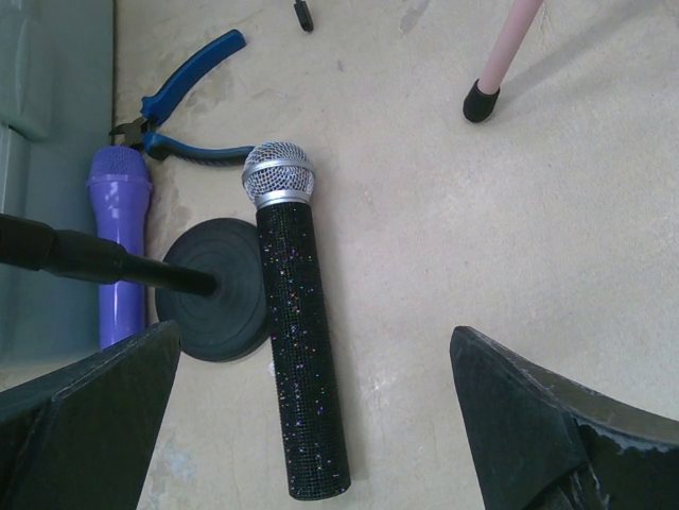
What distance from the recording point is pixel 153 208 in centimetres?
39.3

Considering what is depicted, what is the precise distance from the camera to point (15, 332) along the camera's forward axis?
0.296 meters

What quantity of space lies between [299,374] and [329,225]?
0.110 meters

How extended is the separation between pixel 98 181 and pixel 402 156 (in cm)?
23.6

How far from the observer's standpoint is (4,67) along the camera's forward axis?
1.004 feet

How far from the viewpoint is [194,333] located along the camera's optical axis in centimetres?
33.4

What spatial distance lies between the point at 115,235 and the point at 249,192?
0.125 metres

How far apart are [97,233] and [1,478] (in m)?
0.332

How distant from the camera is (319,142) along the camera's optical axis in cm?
35.2

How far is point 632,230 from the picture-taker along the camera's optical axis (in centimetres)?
26.9

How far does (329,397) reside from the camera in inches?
11.28

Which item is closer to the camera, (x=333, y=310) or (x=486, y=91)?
(x=486, y=91)

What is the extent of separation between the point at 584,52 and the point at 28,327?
414 millimetres

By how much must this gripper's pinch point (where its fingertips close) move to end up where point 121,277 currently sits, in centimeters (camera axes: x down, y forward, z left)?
(-1.2, 10.7, 11.5)

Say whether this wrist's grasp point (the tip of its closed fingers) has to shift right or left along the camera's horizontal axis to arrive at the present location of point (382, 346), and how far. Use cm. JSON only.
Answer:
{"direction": "right", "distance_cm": 3.7}

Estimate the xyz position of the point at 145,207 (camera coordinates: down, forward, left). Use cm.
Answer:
(-3.9, 37.9, 16.2)

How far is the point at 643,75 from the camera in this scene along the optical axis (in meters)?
0.284

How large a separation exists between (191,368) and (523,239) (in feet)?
0.840

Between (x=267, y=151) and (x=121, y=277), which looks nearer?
(x=121, y=277)

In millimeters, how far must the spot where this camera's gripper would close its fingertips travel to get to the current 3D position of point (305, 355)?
144

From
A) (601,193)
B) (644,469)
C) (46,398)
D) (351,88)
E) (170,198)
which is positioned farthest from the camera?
(170,198)

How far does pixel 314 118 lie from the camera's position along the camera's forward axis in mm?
358

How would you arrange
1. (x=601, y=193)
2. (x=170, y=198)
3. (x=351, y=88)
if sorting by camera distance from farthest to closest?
(x=170, y=198), (x=351, y=88), (x=601, y=193)

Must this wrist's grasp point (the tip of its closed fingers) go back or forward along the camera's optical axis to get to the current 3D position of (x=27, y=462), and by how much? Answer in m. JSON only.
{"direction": "back", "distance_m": 0.074}

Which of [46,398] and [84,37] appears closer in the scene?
[46,398]

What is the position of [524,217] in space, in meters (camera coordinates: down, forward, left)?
(-0.024, 0.291, -0.118)

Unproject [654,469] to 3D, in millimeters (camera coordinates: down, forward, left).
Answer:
(26, 55, -38)
